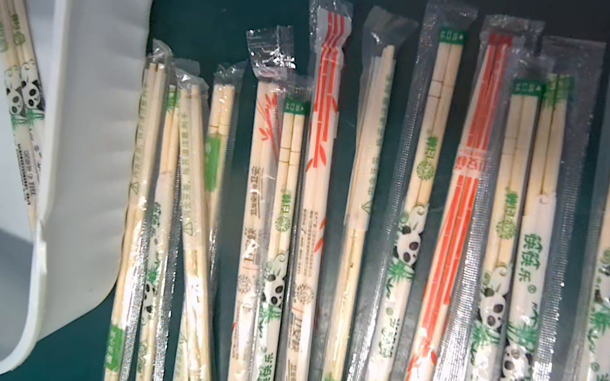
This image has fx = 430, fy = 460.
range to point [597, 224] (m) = 0.168
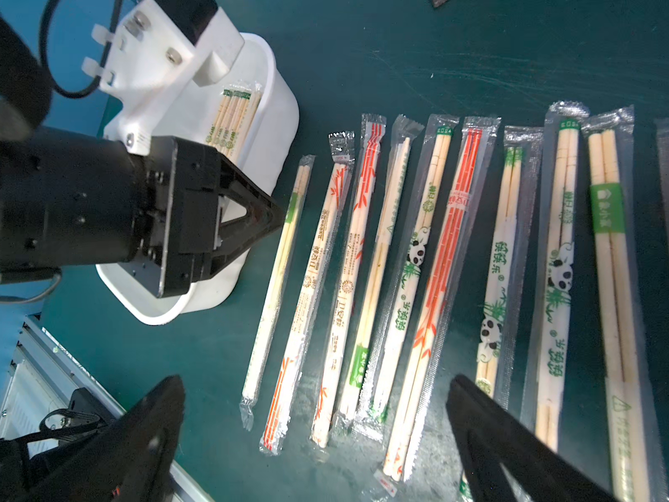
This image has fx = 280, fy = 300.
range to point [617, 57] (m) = 0.189
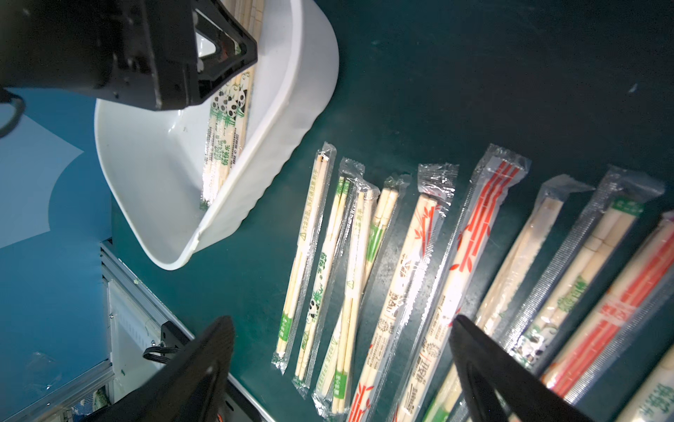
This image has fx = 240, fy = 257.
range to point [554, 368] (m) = 0.136
